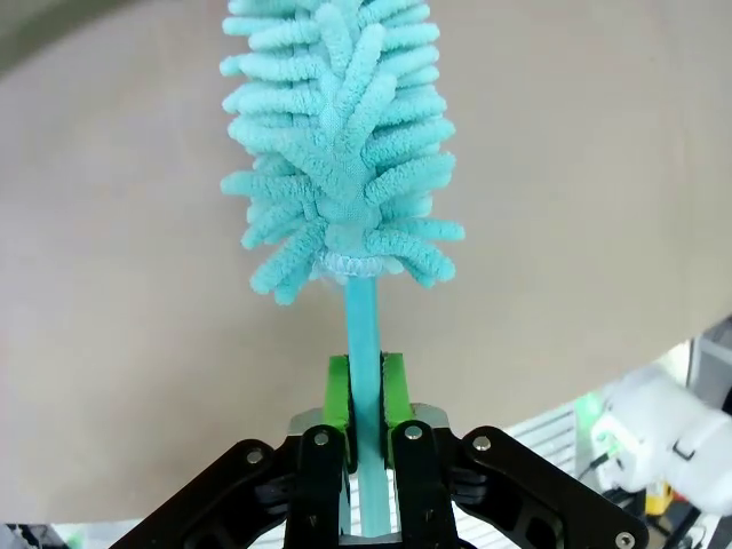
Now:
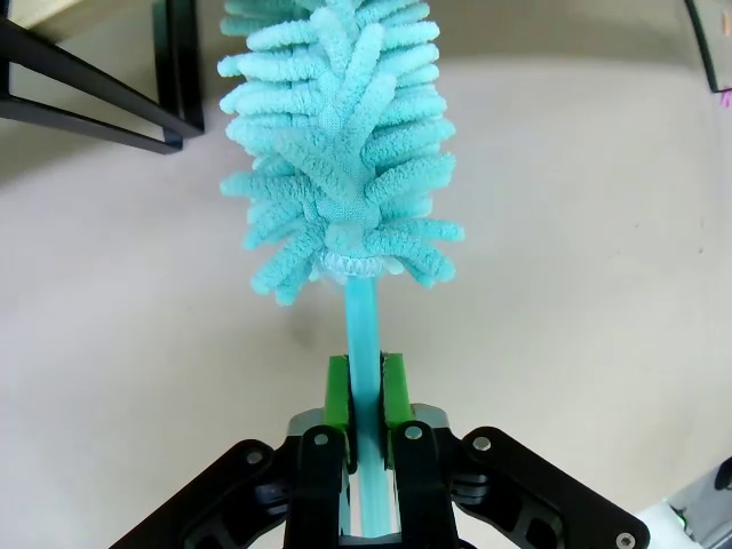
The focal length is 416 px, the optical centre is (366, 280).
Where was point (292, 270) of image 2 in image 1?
moved
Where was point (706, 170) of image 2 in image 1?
[652, 20]
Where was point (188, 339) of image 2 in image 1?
[218, 143]
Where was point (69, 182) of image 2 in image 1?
[112, 32]
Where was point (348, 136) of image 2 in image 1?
moved
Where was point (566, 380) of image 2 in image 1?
[563, 180]
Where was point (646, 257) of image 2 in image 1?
[612, 79]
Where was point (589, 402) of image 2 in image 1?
[588, 206]
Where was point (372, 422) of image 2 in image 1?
moved
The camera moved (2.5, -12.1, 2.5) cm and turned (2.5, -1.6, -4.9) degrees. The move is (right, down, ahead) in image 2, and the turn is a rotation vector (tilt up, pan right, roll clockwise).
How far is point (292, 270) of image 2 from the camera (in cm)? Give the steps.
Same point in image 1: it moved, so can't triangulate
Depth by eye ≈ 11.5 cm
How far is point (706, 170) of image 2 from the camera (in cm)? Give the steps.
Same point in image 1: (652, 20)
Lens distortion: too large to triangulate
Depth by eye ≈ 24.5 cm
